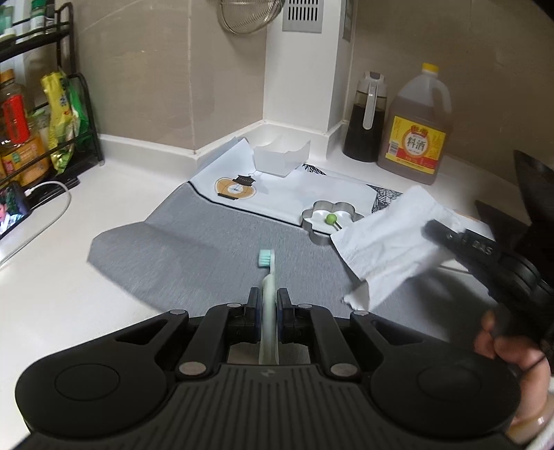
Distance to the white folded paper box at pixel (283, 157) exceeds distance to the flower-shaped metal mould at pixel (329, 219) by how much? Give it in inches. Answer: 3.6 inches.
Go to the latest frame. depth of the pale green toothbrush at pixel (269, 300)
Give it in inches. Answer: 5.4 inches.
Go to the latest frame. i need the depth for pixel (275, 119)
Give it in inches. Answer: 21.1 inches.
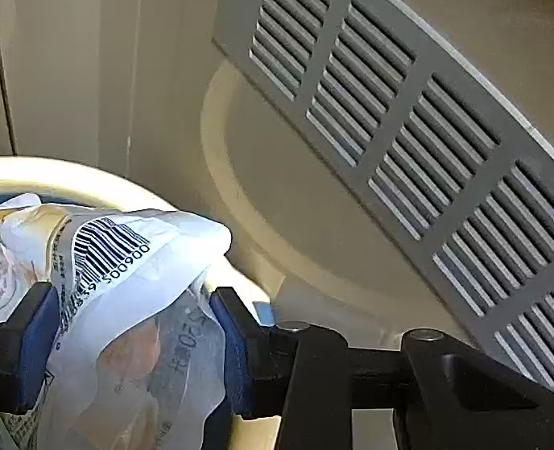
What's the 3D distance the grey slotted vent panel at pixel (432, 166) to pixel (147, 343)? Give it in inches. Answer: 5.1 inches.
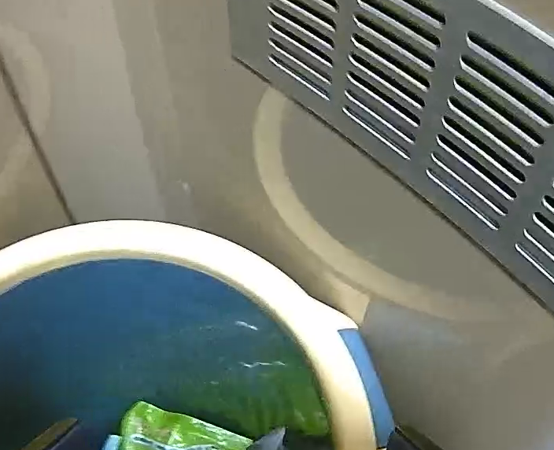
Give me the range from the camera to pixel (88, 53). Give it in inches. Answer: 11.9 inches.
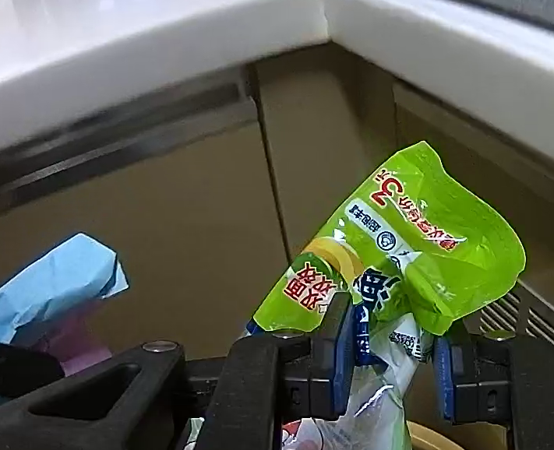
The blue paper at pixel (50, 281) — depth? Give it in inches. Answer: 8.5 inches.
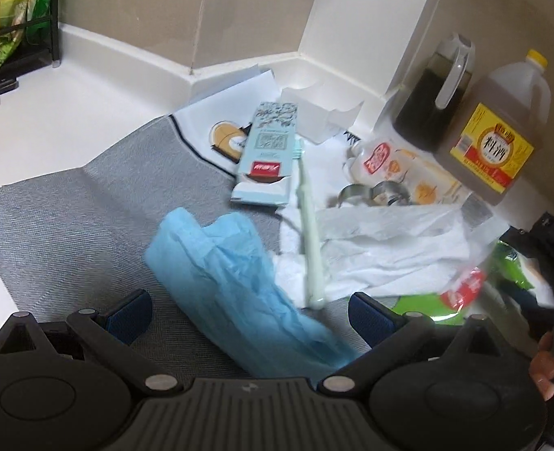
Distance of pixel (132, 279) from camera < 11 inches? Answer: Yes.
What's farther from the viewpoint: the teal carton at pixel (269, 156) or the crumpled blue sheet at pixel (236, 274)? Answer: The teal carton.
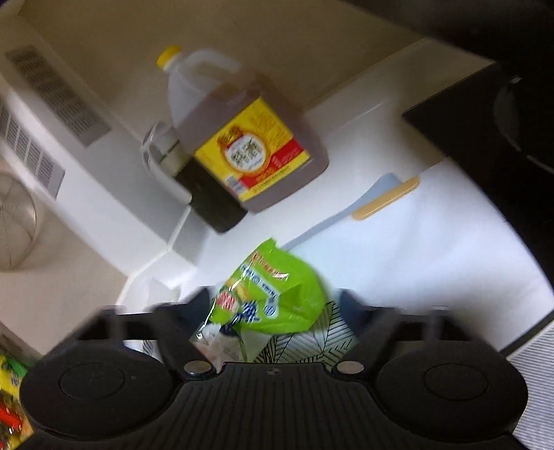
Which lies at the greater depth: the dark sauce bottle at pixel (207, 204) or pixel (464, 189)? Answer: The dark sauce bottle at pixel (207, 204).
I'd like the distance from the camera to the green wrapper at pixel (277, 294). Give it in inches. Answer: 5.9 inches.
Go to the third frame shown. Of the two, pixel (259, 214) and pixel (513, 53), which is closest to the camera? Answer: Pixel (513, 53).
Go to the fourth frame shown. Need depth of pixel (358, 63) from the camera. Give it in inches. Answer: 14.3 inches.
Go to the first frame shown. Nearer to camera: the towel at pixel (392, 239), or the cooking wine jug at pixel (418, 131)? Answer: The towel.
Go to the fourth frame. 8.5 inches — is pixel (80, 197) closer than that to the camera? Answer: No.
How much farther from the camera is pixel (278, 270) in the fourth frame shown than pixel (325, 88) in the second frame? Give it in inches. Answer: 7.6 inches.
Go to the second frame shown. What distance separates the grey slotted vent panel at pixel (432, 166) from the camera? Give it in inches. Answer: 8.5 inches.
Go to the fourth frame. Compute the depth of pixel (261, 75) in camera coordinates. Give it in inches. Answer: 13.7 inches.
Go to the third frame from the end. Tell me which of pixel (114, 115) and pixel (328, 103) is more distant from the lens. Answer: Pixel (328, 103).
